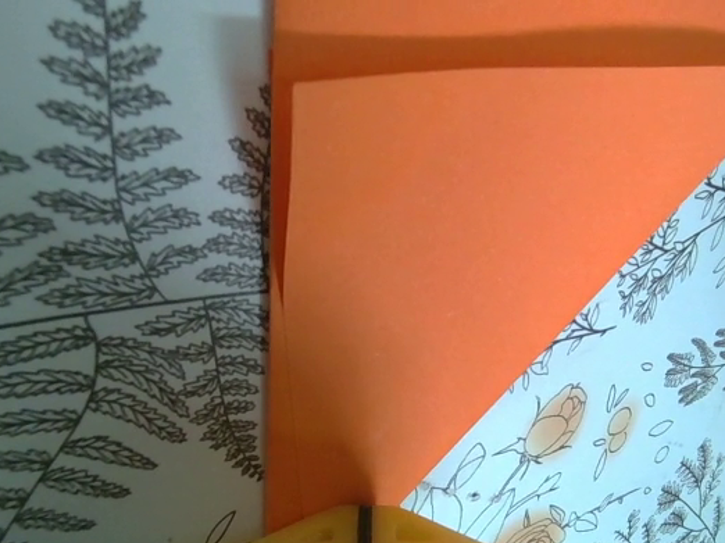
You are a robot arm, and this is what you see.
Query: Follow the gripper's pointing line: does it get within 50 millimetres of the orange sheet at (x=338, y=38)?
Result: no
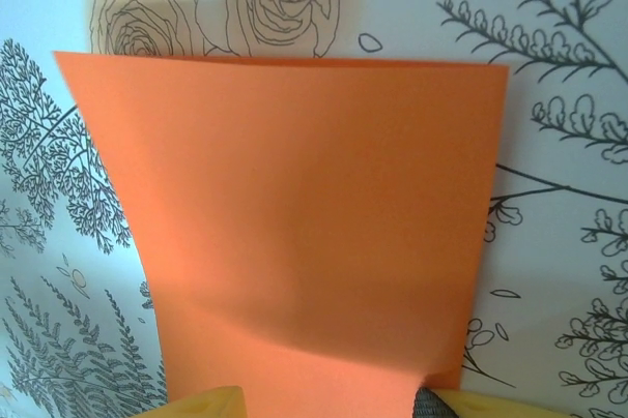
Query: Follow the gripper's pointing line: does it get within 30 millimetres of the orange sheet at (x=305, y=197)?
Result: no
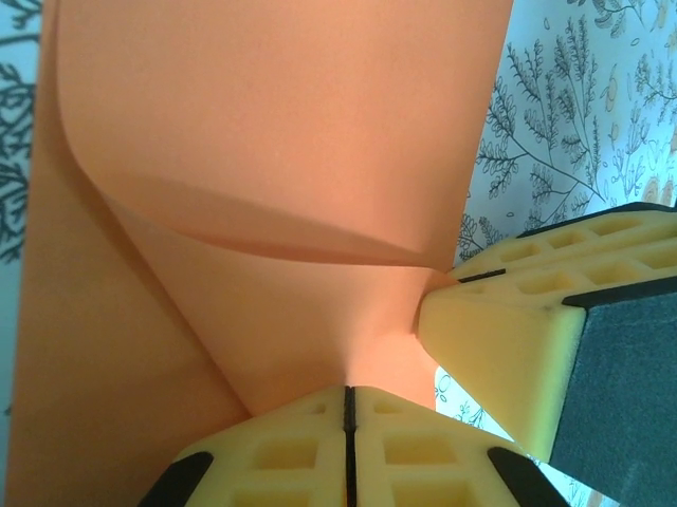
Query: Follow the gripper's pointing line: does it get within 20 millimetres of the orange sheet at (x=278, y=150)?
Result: no
